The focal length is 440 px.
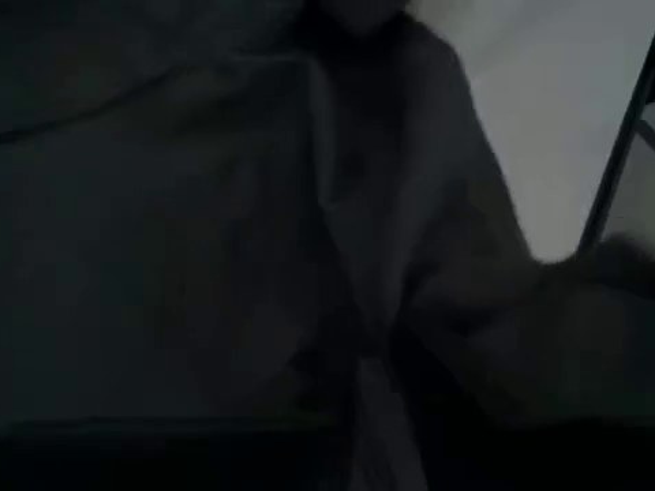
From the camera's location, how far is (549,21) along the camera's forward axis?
0.305 metres

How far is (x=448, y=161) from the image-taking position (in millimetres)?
202

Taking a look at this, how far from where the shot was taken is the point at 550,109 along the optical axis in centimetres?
30.0

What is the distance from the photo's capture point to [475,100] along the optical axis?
0.923 feet

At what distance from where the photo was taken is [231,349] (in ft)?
0.680

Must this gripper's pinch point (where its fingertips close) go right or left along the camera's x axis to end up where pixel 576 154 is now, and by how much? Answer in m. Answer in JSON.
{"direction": "right", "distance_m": 0.162}

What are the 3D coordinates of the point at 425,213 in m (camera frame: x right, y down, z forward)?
(0.042, -0.014, 0.190)

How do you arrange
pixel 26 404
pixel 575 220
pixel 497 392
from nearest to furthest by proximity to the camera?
1. pixel 497 392
2. pixel 26 404
3. pixel 575 220

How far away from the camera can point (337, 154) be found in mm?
207

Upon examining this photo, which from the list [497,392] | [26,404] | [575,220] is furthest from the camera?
[575,220]

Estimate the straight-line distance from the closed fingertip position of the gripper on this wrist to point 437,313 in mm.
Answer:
79

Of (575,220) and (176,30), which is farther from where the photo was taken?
(575,220)

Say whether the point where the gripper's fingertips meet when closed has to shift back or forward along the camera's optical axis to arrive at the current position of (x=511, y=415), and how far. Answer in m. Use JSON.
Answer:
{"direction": "back", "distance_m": 0.054}

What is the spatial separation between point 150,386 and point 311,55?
17.7 centimetres

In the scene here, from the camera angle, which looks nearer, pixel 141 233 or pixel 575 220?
pixel 141 233

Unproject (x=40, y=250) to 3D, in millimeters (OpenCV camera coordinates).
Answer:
(-125, 2, 195)

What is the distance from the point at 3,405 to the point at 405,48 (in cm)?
24.4

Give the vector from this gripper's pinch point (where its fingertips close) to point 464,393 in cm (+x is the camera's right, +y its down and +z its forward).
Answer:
(0.6, 0.1, -4.6)

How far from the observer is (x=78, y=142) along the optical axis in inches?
8.04

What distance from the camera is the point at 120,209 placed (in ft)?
0.673

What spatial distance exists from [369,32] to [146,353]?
0.633ft

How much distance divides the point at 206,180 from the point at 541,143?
0.730 feet

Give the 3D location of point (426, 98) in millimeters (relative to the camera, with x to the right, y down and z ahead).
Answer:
(47, -70, 210)

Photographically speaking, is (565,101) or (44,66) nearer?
(44,66)

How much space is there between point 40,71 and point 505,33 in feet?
0.895

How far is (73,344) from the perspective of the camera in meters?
0.195

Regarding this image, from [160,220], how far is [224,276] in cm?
4.0
